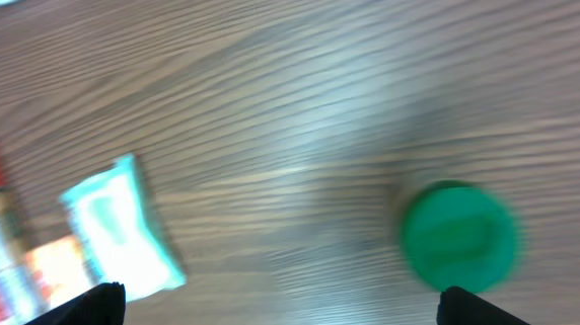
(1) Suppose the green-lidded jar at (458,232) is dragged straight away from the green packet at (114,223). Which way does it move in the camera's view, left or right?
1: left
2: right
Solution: 2
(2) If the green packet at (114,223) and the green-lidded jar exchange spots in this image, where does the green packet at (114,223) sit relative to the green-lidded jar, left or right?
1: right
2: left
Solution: 1
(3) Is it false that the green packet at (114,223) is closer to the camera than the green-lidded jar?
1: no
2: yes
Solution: 2
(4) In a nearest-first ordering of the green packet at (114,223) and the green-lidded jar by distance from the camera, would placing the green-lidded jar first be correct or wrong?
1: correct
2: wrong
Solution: 1
